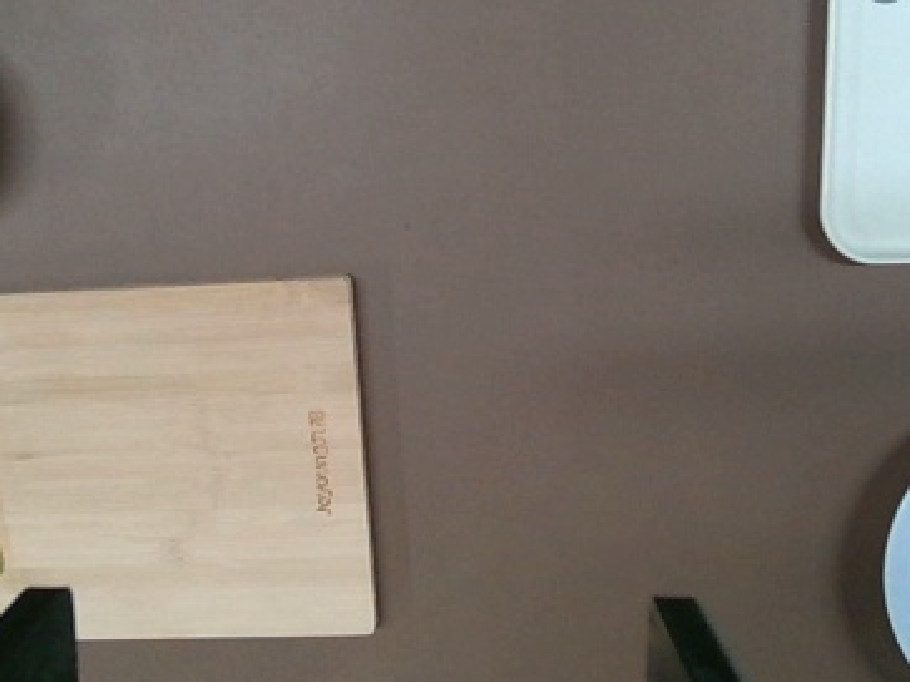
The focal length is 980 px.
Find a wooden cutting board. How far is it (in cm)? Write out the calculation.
Location: (169, 455)
Opposite edges: (102, 292), (120, 638)
Size in the image = √((120 - 102)² + (638 - 292)²) = 346 px
True size ≈ 23.6 cm
Depth = focal length · true size / size in the image = 980 · 23.6 / 346 = 66.8 cm
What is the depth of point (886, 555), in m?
0.612
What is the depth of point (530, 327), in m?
0.614
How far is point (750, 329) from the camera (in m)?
0.606
